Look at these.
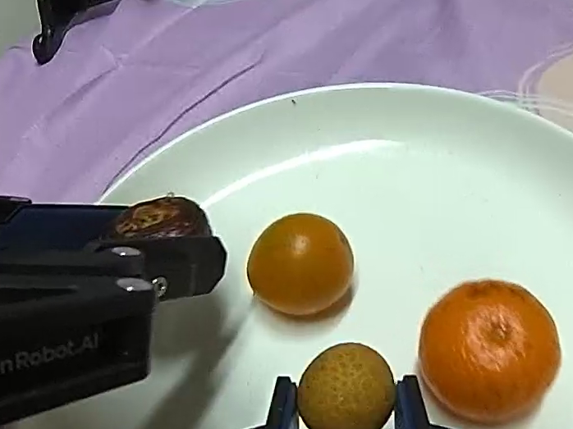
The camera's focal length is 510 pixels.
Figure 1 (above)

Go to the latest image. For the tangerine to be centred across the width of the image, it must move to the left.
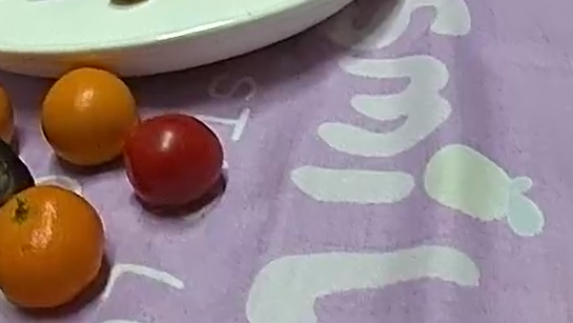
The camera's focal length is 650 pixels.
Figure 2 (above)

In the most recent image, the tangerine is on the left.
